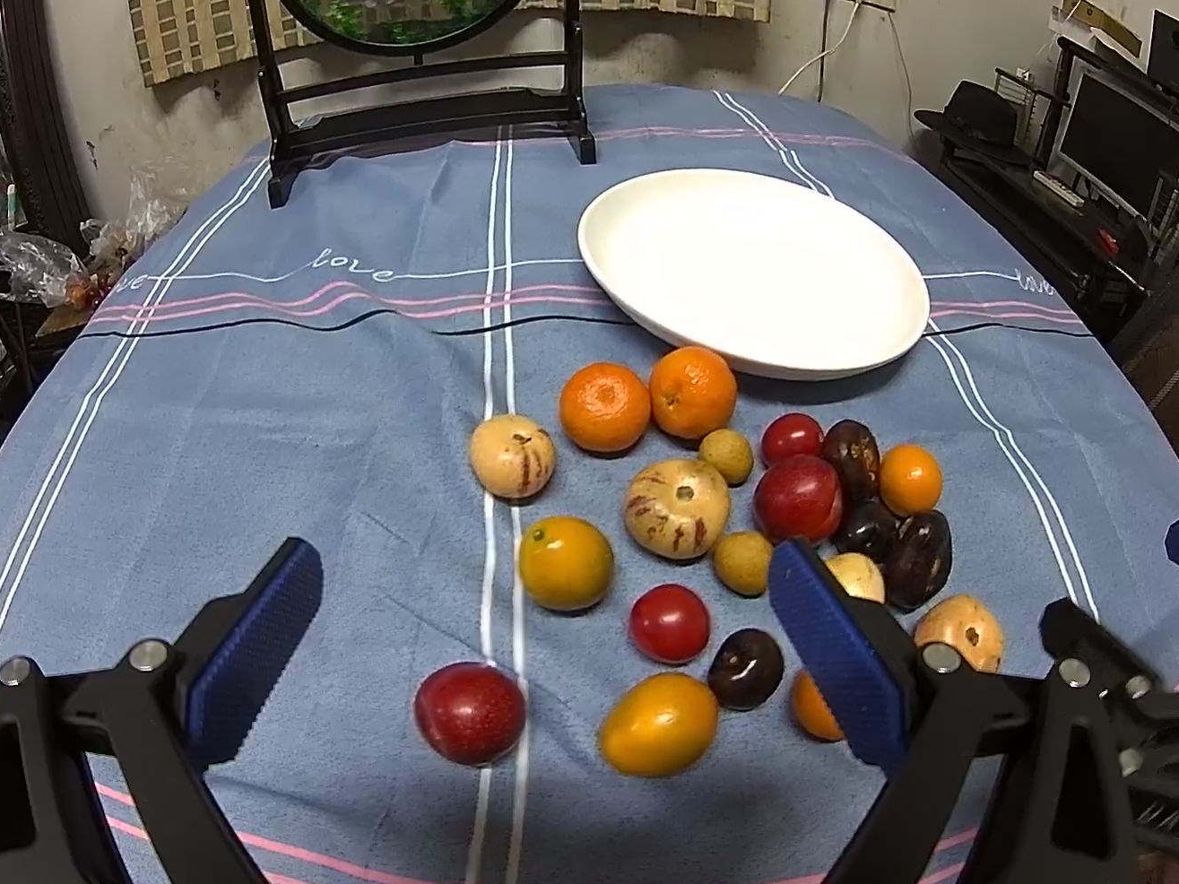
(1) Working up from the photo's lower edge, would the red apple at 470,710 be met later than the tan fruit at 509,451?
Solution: no
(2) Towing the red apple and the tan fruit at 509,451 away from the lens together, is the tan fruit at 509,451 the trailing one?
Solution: no
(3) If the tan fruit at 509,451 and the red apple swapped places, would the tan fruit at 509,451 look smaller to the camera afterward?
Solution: no
